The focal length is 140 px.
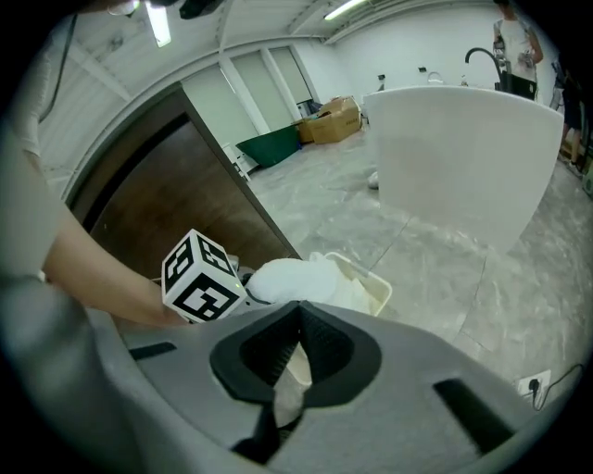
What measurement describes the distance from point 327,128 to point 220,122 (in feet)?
7.181

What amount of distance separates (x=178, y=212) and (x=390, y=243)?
30.06 inches

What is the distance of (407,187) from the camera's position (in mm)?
544

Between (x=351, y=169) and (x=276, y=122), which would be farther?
(x=276, y=122)

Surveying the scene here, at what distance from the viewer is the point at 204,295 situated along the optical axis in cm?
12.0

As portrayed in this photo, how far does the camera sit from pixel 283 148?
2.432 metres

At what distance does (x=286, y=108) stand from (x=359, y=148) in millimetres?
2514

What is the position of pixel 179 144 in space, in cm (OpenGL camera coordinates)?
(-24.9, 18.9, -21.6)

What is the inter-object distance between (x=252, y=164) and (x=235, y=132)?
2.730 feet

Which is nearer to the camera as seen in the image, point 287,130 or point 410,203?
point 410,203

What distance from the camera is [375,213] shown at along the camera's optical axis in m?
0.721

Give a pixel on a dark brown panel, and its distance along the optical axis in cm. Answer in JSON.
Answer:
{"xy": [176, 214], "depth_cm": 26.3}

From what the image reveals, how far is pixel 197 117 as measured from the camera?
21.0 centimetres

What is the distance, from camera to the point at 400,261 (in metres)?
0.495

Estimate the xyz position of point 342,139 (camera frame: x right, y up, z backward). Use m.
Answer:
(0.755, 1.552, -1.990)

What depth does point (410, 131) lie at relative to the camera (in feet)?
1.246

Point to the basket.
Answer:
[376, 291]

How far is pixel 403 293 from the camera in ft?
1.359

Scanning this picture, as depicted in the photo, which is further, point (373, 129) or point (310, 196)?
point (310, 196)
